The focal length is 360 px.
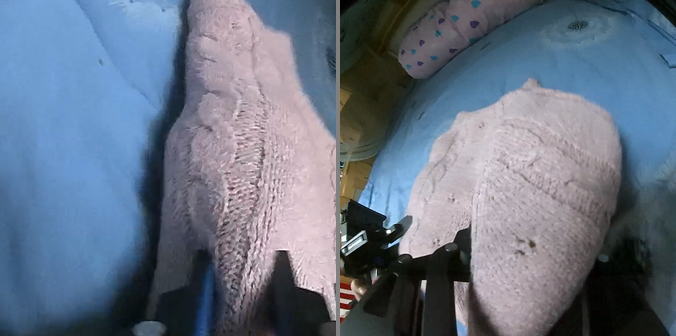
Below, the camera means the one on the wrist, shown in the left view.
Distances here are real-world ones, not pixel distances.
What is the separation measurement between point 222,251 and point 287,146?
54 millimetres

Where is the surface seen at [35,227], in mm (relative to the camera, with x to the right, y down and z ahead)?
(-44, 19, 112)

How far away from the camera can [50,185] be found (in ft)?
0.39

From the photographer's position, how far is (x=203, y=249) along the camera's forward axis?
117 millimetres

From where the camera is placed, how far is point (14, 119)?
0.11m

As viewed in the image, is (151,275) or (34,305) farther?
(151,275)

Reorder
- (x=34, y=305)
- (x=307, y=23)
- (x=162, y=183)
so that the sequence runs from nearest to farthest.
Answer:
1. (x=34, y=305)
2. (x=162, y=183)
3. (x=307, y=23)

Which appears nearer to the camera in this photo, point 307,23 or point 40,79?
point 40,79

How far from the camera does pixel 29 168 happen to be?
0.11m

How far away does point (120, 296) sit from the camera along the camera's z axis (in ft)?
0.43

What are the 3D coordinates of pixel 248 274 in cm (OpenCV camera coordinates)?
(2.5, 3.4, 10.8)

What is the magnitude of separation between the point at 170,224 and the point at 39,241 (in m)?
0.05

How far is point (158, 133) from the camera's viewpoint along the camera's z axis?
16.3cm

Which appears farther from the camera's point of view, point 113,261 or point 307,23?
point 307,23

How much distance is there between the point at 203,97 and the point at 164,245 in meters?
0.06

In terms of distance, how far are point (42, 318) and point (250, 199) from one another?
0.08 metres

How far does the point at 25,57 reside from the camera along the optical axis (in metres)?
0.12

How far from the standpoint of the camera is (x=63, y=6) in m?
0.13

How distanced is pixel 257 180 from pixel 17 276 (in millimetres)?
89

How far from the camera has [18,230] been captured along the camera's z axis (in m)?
0.11

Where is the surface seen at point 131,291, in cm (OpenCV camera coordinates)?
(-1.6, 4.8, 13.7)

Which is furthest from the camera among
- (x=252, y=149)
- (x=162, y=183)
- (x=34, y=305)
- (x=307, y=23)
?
(x=307, y=23)

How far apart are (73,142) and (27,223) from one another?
34 millimetres
